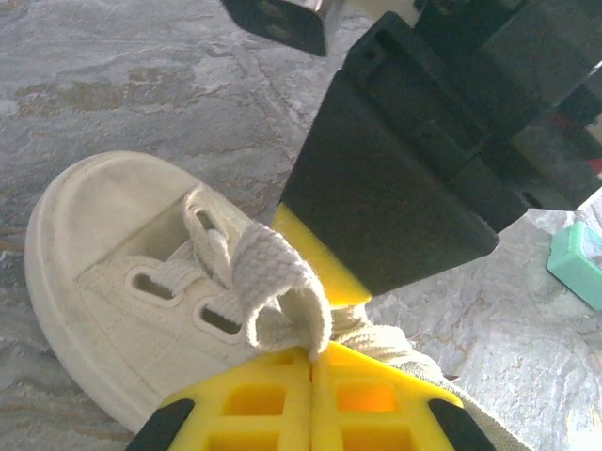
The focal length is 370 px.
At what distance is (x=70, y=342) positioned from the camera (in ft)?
0.45

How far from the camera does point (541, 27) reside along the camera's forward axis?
0.228ft

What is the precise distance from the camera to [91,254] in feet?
0.47

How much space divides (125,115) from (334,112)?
0.20 m

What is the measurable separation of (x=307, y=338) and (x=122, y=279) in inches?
3.63

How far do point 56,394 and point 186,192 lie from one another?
0.331 feet

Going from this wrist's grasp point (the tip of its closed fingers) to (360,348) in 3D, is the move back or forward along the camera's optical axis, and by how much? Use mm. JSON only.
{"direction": "forward", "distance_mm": 25}

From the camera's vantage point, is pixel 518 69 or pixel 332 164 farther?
pixel 332 164

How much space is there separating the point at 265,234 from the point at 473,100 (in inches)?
2.33

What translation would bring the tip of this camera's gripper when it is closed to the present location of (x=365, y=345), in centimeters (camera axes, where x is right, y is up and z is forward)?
(1.8, -0.4, 2.6)

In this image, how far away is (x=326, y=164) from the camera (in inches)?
3.66

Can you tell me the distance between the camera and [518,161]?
87 millimetres

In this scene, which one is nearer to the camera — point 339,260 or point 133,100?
point 339,260

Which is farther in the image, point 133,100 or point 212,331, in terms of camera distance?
point 133,100

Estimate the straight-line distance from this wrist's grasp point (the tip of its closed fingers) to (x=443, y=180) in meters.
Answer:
0.06

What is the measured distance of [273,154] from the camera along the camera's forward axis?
0.908ft

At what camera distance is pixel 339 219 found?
9.5 cm

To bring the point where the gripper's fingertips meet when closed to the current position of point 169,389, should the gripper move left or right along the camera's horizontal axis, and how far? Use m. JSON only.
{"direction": "left", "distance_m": 0.050}

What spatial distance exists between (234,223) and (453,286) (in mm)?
187

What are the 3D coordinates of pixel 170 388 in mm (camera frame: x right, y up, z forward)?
(-49, -59, 132)

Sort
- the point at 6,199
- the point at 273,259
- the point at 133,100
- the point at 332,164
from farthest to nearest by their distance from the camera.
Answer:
1. the point at 133,100
2. the point at 6,199
3. the point at 332,164
4. the point at 273,259

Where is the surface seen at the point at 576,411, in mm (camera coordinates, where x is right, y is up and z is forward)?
(194, -133, 262)

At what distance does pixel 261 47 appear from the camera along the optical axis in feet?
1.13

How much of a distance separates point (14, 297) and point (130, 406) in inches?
3.18

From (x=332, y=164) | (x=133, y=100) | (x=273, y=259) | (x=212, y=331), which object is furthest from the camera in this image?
(x=133, y=100)

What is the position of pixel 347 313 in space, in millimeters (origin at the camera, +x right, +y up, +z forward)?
(14, -30, 125)

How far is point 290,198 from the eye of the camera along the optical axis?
0.316 feet
